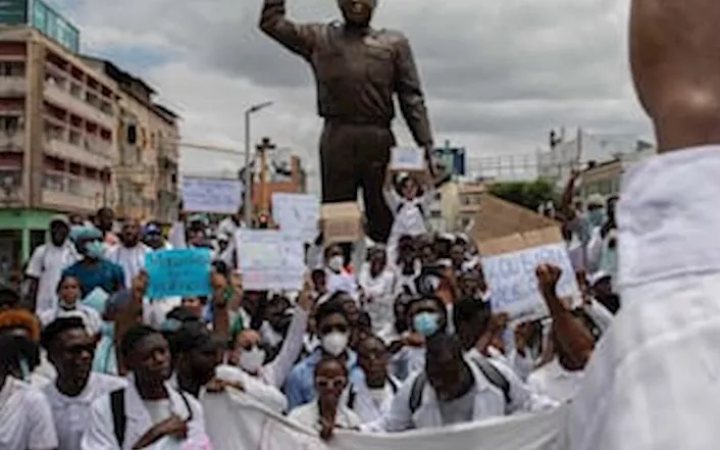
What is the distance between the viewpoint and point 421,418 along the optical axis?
541cm

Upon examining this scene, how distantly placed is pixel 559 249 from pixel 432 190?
290 cm

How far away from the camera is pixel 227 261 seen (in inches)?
388

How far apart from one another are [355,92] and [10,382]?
12.6 ft

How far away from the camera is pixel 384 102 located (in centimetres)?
821

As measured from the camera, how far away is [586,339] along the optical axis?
5.75m

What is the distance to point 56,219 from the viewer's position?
9.28 m

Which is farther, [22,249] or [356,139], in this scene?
[22,249]

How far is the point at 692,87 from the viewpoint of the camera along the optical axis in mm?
767

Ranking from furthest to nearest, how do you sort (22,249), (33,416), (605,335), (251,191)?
(22,249), (251,191), (33,416), (605,335)

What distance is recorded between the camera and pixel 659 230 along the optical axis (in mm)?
746

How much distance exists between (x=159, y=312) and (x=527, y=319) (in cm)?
274

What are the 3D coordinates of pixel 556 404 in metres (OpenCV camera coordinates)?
(0.98, 0.90, 5.49)

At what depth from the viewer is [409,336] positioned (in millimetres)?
7668

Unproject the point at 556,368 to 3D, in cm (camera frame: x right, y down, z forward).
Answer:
(113, 83, 633)

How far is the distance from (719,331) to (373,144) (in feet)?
25.1

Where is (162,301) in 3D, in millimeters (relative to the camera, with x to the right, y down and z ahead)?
(-1476, 574, 8450)

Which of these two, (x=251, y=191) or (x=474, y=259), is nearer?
(x=474, y=259)

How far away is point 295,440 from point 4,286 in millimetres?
4222

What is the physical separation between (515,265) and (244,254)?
220 centimetres

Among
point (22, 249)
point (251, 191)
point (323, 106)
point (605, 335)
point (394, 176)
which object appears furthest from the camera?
point (22, 249)

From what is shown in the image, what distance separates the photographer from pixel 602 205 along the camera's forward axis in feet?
45.1

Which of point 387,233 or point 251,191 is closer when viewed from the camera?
point 387,233
